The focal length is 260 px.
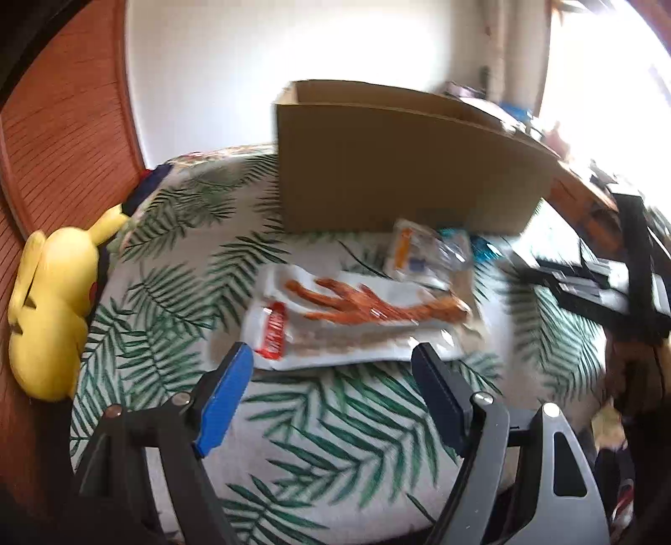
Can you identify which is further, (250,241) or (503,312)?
(250,241)

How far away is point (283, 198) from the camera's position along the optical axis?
0.208 m

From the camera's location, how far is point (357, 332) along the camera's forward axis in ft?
0.507

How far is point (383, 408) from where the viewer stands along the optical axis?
0.137m

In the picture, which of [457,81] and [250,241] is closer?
[250,241]

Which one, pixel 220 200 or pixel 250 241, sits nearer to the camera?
pixel 250 241

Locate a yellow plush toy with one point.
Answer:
[55, 302]

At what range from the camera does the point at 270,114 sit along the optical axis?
160.8cm

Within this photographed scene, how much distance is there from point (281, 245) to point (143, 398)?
17.2 centimetres

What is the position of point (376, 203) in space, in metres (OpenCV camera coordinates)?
(0.038, -0.067, 0.220)

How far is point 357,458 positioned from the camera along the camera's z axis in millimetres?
115

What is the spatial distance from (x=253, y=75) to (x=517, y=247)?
6.370 feet

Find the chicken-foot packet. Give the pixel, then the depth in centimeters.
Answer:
(357,319), 15.4 centimeters

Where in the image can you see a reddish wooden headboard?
[63,126]

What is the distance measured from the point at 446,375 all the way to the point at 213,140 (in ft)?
7.032

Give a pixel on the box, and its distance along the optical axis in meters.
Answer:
(399, 168), 0.194 meters

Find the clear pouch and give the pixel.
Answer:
(428, 252)

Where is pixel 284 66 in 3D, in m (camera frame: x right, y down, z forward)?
(-0.350, -1.504, 1.340)

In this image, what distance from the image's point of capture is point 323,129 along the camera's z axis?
164 mm

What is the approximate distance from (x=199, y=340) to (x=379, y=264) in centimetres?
15.5

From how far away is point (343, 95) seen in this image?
322 mm

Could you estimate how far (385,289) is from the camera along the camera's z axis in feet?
0.576
